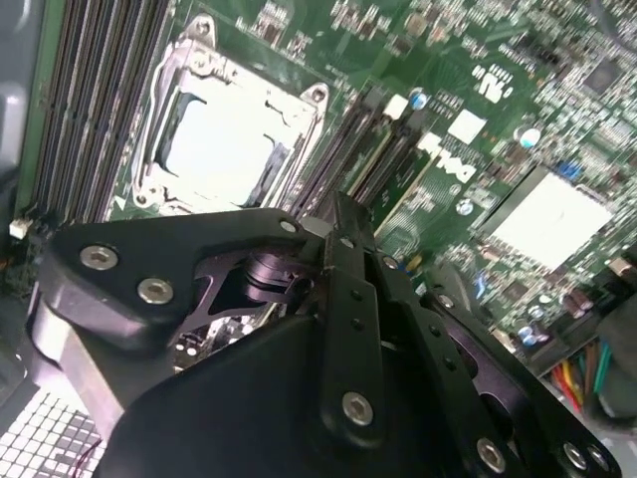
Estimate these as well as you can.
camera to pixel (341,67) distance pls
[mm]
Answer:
Maybe 172 millimetres.
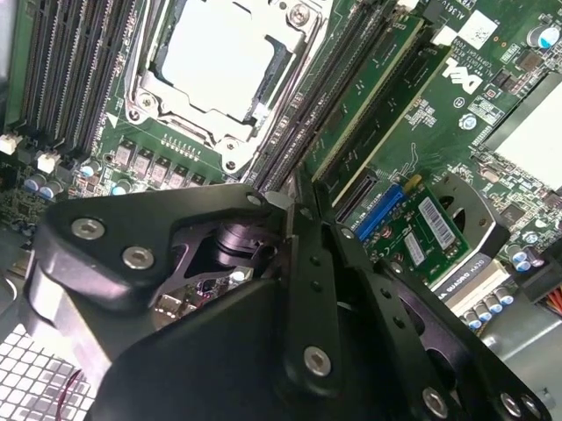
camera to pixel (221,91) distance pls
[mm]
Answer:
Maybe 166 millimetres.
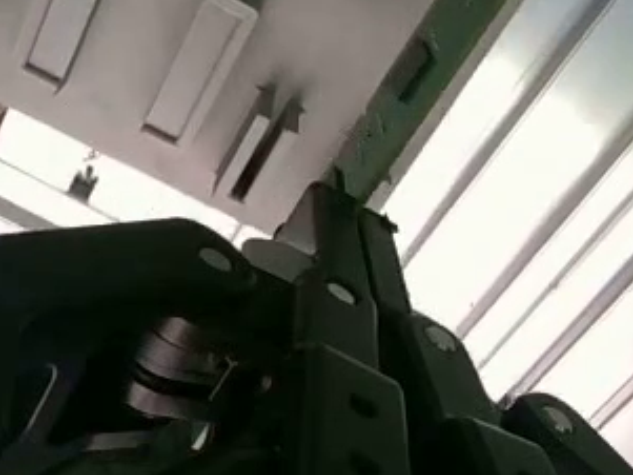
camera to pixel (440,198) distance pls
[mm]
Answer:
Maybe 316 millimetres.
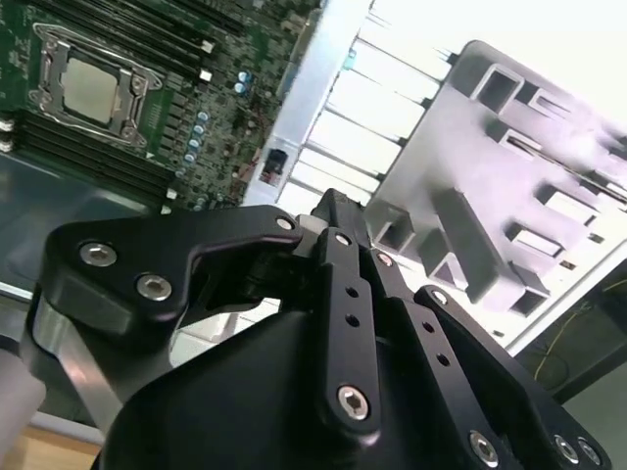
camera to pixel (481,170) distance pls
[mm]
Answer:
Maybe 363 millimetres.
